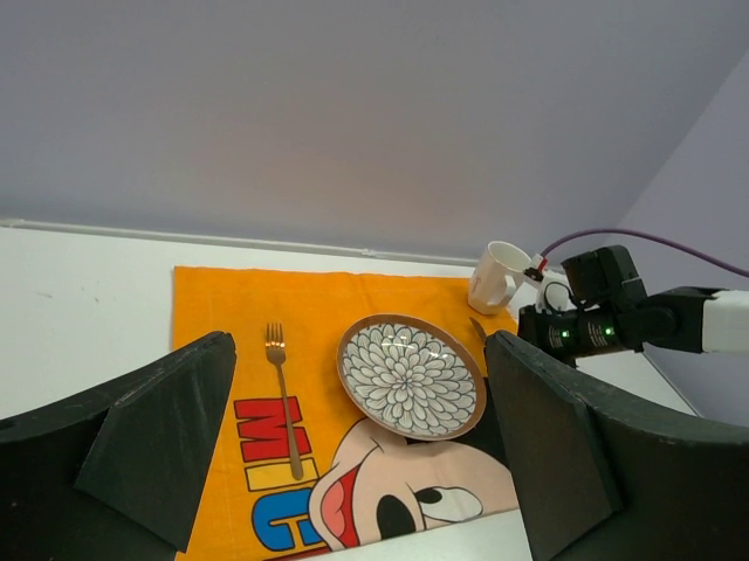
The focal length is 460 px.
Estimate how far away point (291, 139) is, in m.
0.681
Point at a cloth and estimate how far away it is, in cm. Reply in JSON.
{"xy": [372, 485], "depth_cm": 49.0}
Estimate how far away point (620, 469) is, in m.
0.069
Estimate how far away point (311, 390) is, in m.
0.558
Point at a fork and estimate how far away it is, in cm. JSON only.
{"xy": [274, 333], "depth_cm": 60.7}
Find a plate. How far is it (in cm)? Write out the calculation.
Position in the image: (414, 380)
Endpoints: (341, 342), (482, 413)
Apparent span = √((482 - 341)² + (413 - 342)²) = 158 px
Actual span ≈ 20.2 cm
Depth = focal length · actual span / apparent span = 460 · 20.2 / 158 = 58.8 cm
